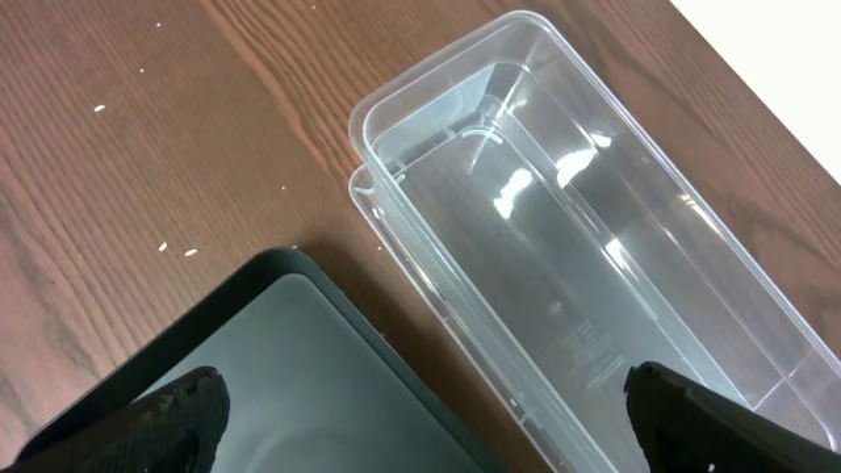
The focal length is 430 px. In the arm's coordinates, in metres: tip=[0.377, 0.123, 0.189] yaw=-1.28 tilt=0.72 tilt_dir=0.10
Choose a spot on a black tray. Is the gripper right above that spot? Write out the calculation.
Black tray: pixel (159, 361)
Where the gripper would land: (374, 360)
Offset right in the picture ≈ -0.128 m
Offset up in the picture ≈ -0.001 m
Picture right, in the arm's axes = (cos(yaw), sin(yaw)) = (cos(-1.28), sin(-1.28)) = (0.287, -0.958)
Picture up, in the arm's axes = (-sin(yaw), cos(yaw)) = (0.958, 0.287)
Move = offset right × picture right + offset up × picture up = -0.128 × (0.287, -0.958) + (-0.001) × (0.958, 0.287) = (-0.038, 0.122) m
Target = tip + move = (0.377, 0.123) + (-0.038, 0.122) = (0.339, 0.245) m
Distance to move = √((-0.038)² + 0.122²) = 0.128 m
Lined up (within 0.02 m)? 0.128 ≥ 0.02, so no
